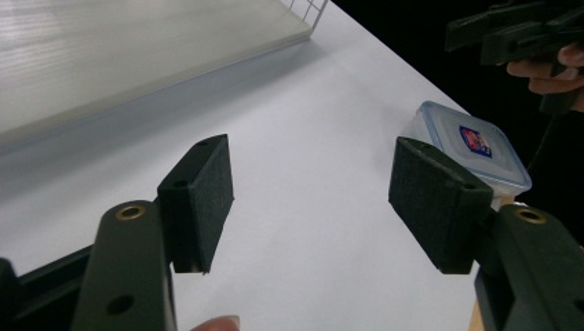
Now determine: point (463, 35) or point (328, 261), which is farther from the camera?
point (463, 35)

Let me check the distance from point (345, 266) to point (186, 29). Answer in centimeters. No need to be exact.
approximately 26 centimeters

Point (345, 266) is it farther from camera than point (186, 29)? Write 1 for yes and 0 for no.
0

How far is point (533, 312) from where the picture was taken in centimeters? No need to be exact.
approximately 5 centimeters

distance point (328, 261) and point (36, 171)
Answer in centimeters. No need to be exact.
approximately 20 centimeters

How far from the camera would you say point (36, 171) is in centimeters? No need to be exact.
approximately 18 centimeters

